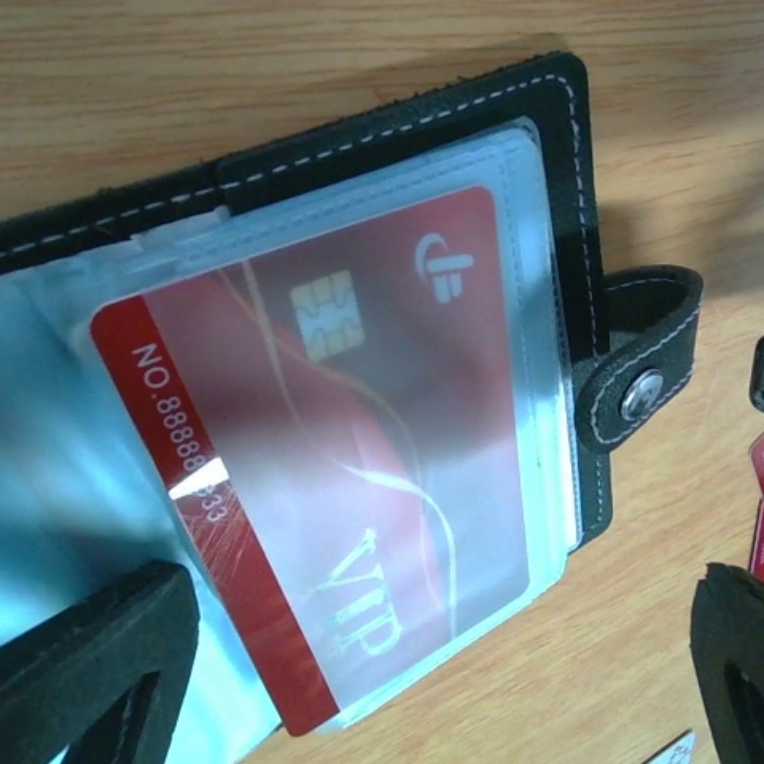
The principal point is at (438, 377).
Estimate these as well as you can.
<question>Provide the 3D position vector of the red VIP card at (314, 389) in the camera's frame, axes x right, y up, z backward, in millimeters.</question>
<answer>(-17, -2, -84)</answer>
